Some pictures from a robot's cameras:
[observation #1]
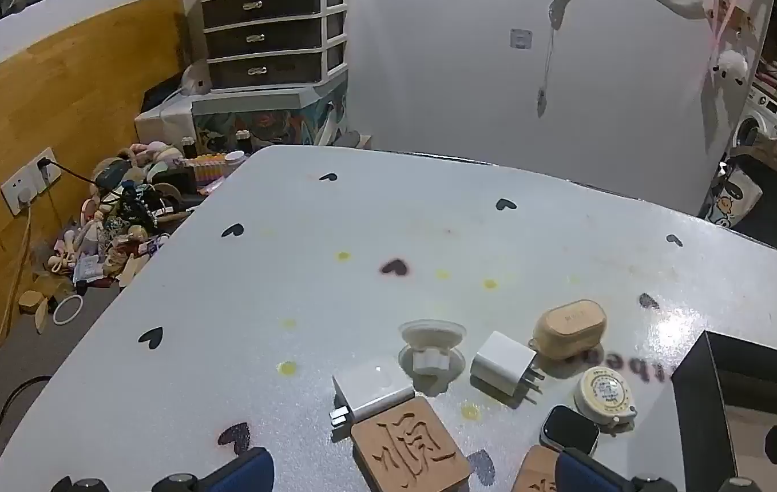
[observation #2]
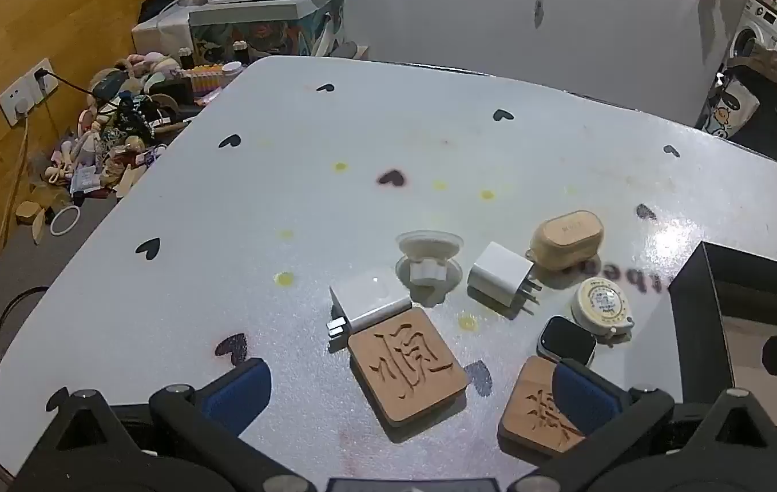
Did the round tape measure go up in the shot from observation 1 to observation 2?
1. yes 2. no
1.
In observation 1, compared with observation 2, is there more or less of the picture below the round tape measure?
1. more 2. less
2.
